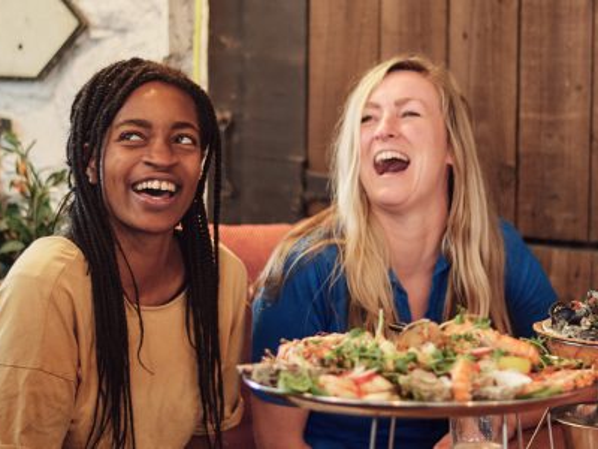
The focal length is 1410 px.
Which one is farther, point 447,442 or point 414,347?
point 447,442

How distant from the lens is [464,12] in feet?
13.5

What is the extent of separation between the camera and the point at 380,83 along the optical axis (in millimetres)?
3016

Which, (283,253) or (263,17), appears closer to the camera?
(283,253)

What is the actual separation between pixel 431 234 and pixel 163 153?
74cm

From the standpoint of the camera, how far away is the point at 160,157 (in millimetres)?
2519

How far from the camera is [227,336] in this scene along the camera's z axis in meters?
2.71

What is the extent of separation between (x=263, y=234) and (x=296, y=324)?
944mm

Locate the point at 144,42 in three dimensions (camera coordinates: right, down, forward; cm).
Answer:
(-52, -60, 468)

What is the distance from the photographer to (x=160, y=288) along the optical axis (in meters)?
2.63

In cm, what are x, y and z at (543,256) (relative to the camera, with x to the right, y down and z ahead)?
(70, 9, 404)

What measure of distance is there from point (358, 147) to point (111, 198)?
629mm

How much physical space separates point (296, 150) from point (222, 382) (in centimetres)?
194

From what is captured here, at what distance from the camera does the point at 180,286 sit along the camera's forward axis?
266 centimetres

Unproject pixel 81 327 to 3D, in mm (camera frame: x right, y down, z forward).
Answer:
(-376, 177, 2430)

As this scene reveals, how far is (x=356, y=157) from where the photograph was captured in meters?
2.95

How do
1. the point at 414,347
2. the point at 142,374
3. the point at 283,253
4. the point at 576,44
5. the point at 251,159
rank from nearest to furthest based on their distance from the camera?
the point at 414,347 < the point at 142,374 < the point at 283,253 < the point at 576,44 < the point at 251,159

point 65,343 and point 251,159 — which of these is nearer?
point 65,343

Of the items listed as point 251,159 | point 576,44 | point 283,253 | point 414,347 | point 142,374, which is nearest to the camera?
point 414,347

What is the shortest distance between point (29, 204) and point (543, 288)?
6.97ft

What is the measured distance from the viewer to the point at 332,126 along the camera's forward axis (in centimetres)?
440

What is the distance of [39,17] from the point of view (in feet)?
16.1

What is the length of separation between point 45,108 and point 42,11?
0.34m
